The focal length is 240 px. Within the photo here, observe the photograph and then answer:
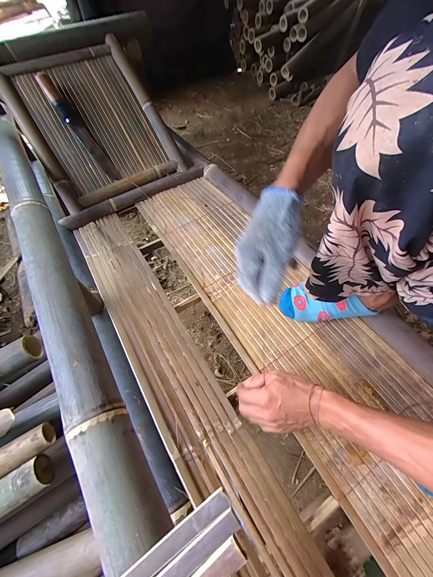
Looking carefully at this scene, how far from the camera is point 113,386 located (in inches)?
12.91

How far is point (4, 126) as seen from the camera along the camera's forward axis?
711 millimetres

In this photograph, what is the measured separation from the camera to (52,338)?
1.130 feet

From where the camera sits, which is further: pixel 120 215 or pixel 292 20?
pixel 292 20

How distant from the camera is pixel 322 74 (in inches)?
66.38

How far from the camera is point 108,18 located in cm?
75.7

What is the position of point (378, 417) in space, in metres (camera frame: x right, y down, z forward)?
(0.192, 0.152, 0.280)

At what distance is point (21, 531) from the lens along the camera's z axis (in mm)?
505

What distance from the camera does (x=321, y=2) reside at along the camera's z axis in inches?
57.88

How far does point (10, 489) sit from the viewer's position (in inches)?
15.75

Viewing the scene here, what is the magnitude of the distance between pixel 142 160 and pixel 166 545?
860mm

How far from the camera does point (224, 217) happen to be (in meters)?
0.70

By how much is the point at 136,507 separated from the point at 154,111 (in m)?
0.95

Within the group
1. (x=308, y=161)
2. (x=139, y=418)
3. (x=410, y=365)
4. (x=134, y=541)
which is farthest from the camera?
(x=410, y=365)

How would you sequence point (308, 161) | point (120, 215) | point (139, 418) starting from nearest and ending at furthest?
point (308, 161) → point (139, 418) → point (120, 215)

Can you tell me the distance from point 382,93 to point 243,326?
16.44 inches

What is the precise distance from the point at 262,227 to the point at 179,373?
31.9 cm

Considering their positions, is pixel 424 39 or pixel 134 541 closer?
pixel 424 39

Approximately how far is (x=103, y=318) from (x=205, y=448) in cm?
33.4

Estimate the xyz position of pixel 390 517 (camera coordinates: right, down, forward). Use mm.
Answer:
(255, 336, 349)

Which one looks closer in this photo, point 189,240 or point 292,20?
point 189,240

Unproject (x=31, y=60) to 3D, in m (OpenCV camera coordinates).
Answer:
(-0.530, -0.654, 0.681)

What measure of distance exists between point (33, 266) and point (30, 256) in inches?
1.09
